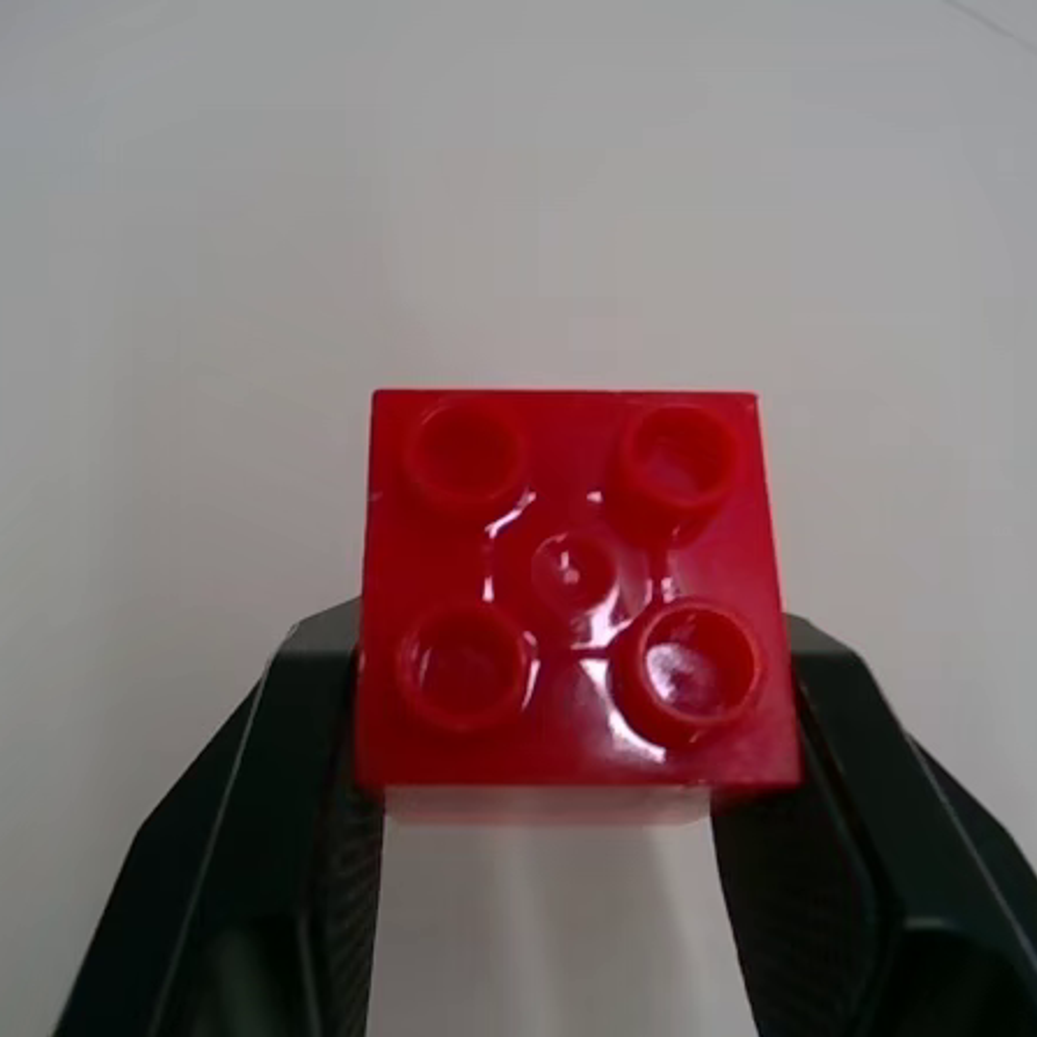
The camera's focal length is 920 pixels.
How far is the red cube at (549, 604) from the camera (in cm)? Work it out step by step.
Real span: about 3.2 cm
Endpoints: (363, 604), (780, 604)
Span in pixels = 780 - 363 = 417 px
Distance from the camera = focal length * real span / span in pixels = 920 * 3.2 / 417 = 7.1 cm
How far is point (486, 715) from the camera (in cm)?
6.5
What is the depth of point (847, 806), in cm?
6.3
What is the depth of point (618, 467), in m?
0.072
